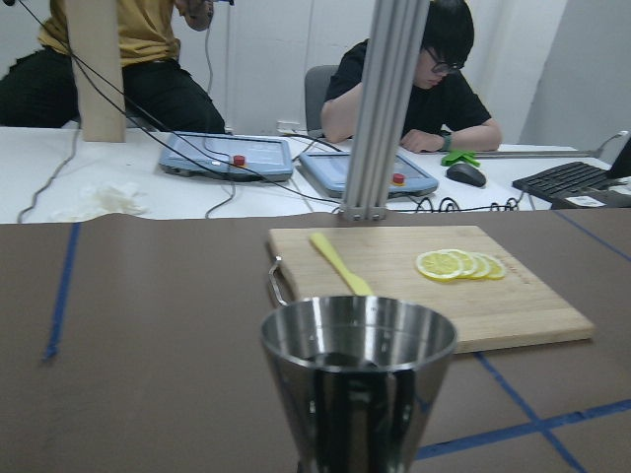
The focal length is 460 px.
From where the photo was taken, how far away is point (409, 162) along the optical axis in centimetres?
120.2

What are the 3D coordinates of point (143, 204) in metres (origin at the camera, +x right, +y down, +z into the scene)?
(-0.327, -0.066, 0.870)

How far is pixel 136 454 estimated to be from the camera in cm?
32.9

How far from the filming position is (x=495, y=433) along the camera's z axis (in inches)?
15.30

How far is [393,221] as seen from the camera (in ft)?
2.292

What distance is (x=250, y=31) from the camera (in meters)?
2.304

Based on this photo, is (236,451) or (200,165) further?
(200,165)

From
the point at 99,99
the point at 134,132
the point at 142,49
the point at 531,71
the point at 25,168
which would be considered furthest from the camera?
the point at 531,71

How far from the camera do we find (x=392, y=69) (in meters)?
0.589

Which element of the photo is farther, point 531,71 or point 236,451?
point 531,71

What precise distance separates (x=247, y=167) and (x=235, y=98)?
1568 mm

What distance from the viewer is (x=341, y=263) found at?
0.549 meters

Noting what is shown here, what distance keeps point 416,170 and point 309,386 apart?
3.638 feet

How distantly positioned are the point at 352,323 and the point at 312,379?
0.044 metres

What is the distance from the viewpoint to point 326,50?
8.132ft

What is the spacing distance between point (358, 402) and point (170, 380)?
336 mm

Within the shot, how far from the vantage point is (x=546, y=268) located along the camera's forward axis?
65.6 cm

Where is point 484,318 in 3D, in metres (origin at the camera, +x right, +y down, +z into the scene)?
(0.184, 0.087, 0.502)

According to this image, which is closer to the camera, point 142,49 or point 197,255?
point 197,255

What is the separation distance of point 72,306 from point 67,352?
6.4cm

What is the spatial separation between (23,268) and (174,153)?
586 millimetres

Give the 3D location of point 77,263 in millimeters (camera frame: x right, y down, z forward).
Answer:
(-268, 28, 514)

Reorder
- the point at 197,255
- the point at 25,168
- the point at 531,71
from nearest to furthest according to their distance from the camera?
the point at 197,255, the point at 25,168, the point at 531,71
